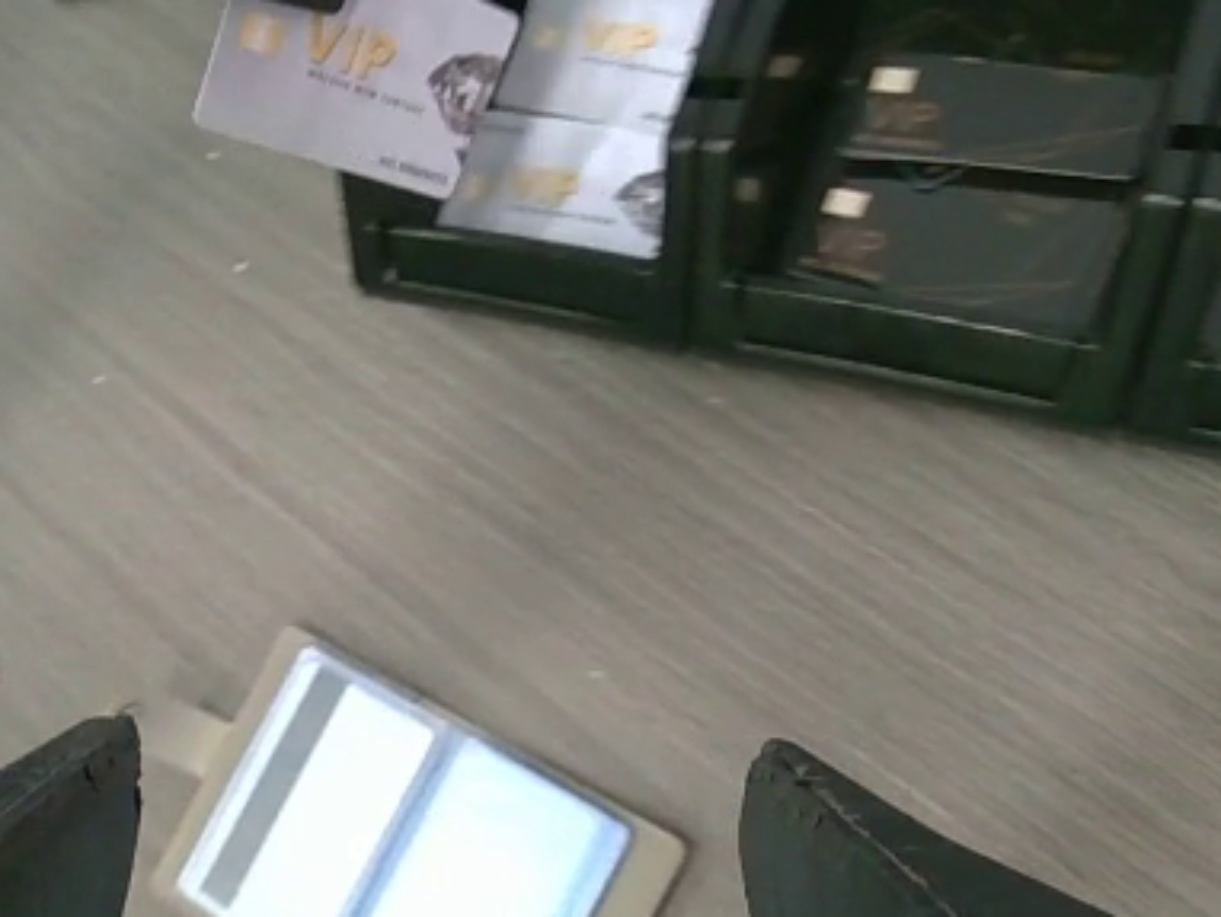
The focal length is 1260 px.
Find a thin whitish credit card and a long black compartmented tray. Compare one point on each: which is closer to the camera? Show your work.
Thin whitish credit card: at (375, 91), depth: about 33.2 cm
Long black compartmented tray: at (957, 138), depth: about 37.8 cm
Depths: 33.2 < 37.8
Closer: thin whitish credit card
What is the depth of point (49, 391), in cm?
50.5
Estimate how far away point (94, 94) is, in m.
0.536
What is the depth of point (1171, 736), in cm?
33.3
